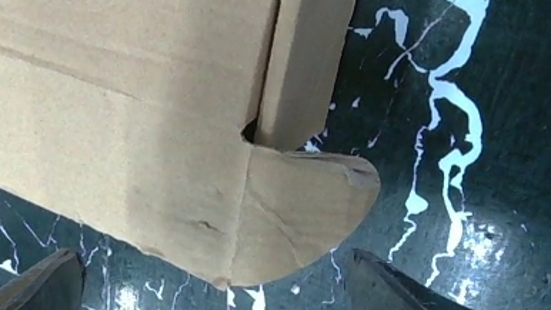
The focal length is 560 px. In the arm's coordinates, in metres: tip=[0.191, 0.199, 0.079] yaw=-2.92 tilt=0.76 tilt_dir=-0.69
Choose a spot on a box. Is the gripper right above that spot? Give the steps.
Box: pixel (90, 44)
Where the gripper would land: (236, 251)
Gap right in the picture ≈ -0.045 m
Gap up in the picture ≈ 0.057 m
Picture right, in the arm's axes = (cos(yaw), sin(yaw)) = (cos(-2.92), sin(-2.92)) = (-0.976, -0.220)
Picture up, in the arm's axes = (-sin(yaw), cos(yaw)) = (0.220, -0.976)
Move = gap right × picture right + gap up × picture up = -0.045 × (-0.976, -0.220) + 0.057 × (0.220, -0.976) = (0.056, -0.046) m
New position = tip + move = (0.191, 0.199) + (0.056, -0.046) = (0.247, 0.153) m
Distance to move = √(0.056² + (-0.046)²) = 0.072 m
Lined up (within 0.02 m)? 0.072 ≥ 0.02, so no
